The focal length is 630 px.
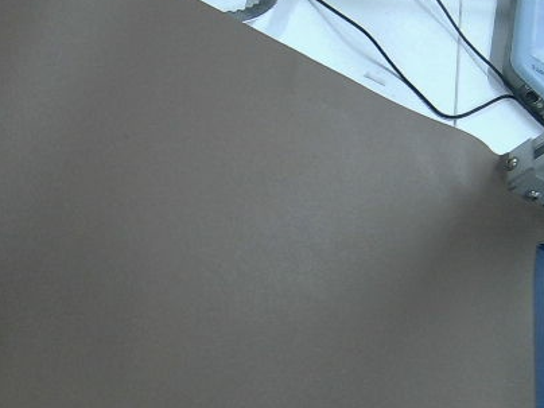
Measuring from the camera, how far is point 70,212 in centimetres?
29.0

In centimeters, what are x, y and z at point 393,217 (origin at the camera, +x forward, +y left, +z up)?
(38.0, -7.3, -0.8)

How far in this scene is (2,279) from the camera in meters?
0.262

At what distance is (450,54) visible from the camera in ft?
2.192

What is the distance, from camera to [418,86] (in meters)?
0.620

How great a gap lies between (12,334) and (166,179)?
109mm

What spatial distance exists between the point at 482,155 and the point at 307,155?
13.9cm

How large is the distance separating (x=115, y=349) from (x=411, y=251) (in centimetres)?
18.8

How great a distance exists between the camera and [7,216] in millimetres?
275

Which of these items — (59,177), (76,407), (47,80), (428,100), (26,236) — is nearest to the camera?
(76,407)

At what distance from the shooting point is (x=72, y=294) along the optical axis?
27.2cm

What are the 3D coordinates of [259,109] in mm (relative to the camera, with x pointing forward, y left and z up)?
(372, 8, 55)

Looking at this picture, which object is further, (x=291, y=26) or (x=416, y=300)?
(x=291, y=26)

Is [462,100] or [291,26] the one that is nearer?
[291,26]

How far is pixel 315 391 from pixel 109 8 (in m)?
0.237

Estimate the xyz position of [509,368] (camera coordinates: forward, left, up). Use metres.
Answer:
(0.367, -0.140, -0.097)

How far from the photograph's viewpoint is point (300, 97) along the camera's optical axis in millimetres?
392

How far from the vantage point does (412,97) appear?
60.9 cm

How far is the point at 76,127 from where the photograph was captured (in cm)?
31.2

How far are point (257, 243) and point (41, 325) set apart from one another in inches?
4.61

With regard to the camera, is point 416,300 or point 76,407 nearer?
point 76,407

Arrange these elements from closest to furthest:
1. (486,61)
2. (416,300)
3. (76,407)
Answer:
1. (76,407)
2. (416,300)
3. (486,61)

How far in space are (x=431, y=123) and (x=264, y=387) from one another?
0.227 meters
